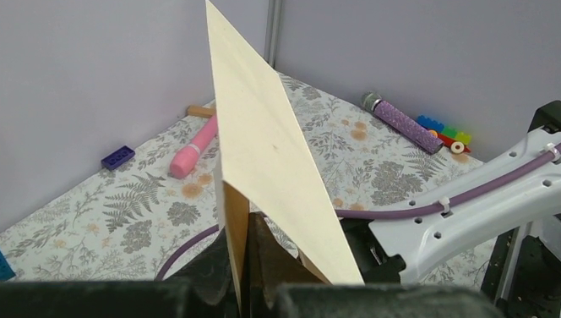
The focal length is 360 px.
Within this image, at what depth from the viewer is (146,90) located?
744 mm

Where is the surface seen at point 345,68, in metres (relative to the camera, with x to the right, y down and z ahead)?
(0.170, -0.240, 0.998)

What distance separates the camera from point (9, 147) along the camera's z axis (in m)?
0.542

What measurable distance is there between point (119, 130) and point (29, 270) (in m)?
0.308

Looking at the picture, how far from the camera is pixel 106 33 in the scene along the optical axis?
602mm

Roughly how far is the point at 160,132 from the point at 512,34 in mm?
764

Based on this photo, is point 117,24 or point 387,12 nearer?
point 117,24

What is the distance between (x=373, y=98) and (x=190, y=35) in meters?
0.480

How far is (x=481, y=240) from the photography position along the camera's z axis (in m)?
0.317

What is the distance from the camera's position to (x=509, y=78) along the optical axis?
2.638ft

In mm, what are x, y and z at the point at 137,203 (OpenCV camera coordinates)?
(-273, 84, 670)

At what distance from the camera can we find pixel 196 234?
0.643 meters

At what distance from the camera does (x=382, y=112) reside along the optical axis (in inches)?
37.11

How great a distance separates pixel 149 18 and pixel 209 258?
2.241ft

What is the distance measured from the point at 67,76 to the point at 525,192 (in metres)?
0.632

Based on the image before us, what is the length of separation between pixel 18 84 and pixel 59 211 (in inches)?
9.52

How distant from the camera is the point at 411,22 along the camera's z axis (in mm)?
850

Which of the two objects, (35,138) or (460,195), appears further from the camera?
(35,138)

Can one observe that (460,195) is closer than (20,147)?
Yes

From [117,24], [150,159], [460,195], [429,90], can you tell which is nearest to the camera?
[460,195]

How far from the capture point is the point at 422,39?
2.805 ft

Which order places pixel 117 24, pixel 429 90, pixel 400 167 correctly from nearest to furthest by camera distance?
pixel 117 24 < pixel 400 167 < pixel 429 90

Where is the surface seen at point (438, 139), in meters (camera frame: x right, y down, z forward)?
(0.366, -0.045, 0.874)
